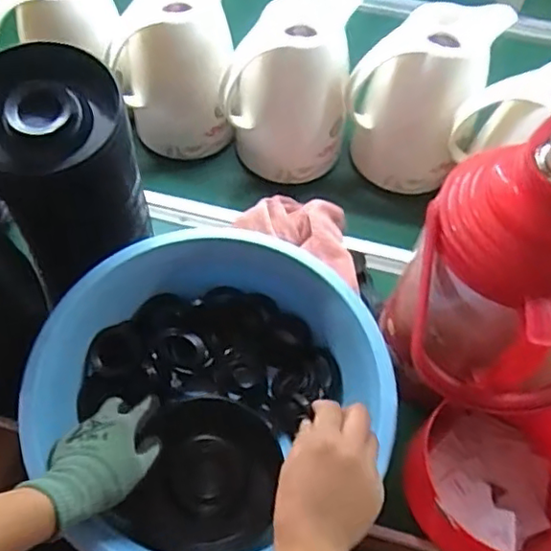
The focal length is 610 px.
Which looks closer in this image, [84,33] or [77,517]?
[77,517]

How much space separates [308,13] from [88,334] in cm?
47.8

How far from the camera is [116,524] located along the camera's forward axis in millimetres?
627

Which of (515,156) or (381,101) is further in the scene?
(381,101)

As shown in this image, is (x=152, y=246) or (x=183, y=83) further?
(x=183, y=83)

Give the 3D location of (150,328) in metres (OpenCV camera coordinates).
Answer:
(-0.152, 0.064, 0.733)

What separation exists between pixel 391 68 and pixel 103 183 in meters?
0.385

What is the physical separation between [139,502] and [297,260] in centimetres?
31.2

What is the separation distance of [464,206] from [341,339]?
0.217 metres

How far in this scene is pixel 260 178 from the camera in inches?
35.81

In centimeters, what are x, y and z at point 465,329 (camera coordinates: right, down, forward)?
(18.7, 5.3, 61.8)

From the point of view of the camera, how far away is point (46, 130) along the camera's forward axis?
549 mm

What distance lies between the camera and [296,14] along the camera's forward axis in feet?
2.500

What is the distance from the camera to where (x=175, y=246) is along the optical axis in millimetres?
698

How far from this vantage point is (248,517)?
0.634 m

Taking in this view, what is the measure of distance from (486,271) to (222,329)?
0.331 meters

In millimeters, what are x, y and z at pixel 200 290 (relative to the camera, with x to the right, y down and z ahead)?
(-92, 19, 741)

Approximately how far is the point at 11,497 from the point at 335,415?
0.885 ft

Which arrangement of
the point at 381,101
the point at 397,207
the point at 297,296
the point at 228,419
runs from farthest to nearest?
the point at 397,207, the point at 381,101, the point at 297,296, the point at 228,419

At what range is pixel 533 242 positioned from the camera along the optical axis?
1.634 feet

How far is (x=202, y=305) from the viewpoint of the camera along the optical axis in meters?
0.735

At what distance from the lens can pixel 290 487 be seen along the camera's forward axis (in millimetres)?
471

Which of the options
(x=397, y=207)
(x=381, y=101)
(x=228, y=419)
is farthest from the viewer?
(x=397, y=207)
